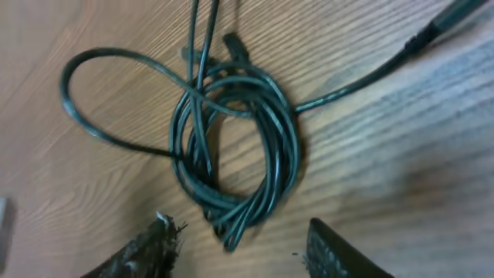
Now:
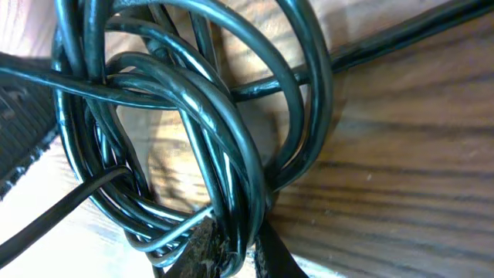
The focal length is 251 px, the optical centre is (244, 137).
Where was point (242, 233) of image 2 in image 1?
moved
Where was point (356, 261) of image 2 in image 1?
out of view
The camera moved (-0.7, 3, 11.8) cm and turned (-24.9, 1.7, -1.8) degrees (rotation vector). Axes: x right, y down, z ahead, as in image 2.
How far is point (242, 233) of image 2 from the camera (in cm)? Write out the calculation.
Match in image 1: it moved, so can't triangulate
Depth by eye ≈ 8.5 cm
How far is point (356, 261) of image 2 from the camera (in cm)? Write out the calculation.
Match in image 1: out of view, so can't triangulate
Depth by eye ≈ 7.9 cm
